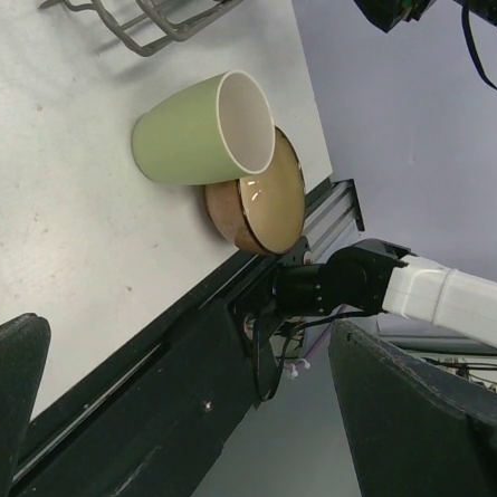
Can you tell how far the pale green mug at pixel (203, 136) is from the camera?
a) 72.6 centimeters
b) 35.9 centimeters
b
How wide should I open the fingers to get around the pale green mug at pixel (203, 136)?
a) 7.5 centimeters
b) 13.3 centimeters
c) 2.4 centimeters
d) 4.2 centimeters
a
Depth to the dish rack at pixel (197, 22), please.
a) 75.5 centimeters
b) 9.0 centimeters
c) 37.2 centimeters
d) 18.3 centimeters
c
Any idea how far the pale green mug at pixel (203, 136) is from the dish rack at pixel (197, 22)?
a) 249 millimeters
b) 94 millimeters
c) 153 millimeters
b
